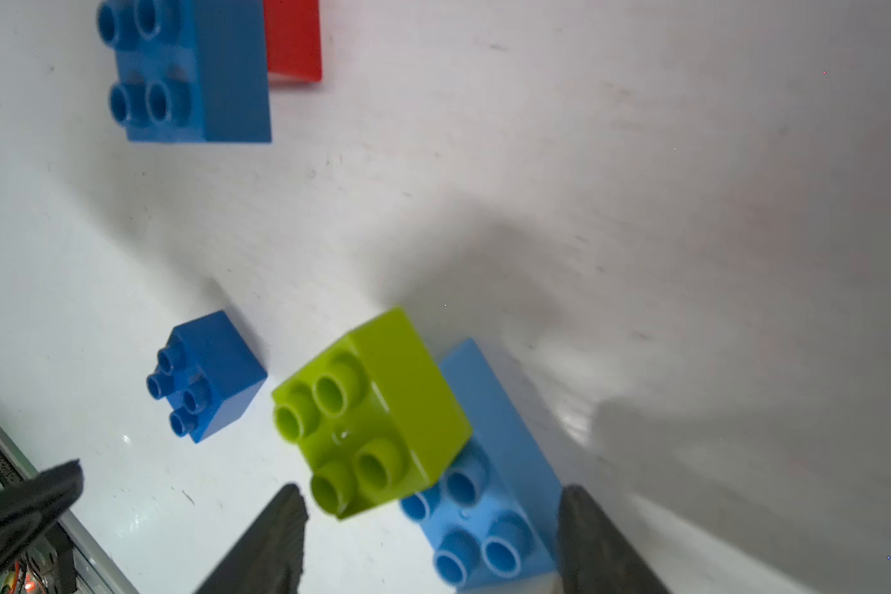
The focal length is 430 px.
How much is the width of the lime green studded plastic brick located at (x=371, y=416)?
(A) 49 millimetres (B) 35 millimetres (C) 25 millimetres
B
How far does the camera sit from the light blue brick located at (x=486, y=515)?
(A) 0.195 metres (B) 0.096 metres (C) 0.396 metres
B
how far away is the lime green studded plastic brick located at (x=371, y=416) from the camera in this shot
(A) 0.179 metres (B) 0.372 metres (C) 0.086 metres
C
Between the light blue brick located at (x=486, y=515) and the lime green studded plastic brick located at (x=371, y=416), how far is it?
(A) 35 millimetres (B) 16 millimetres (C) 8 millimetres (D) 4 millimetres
A
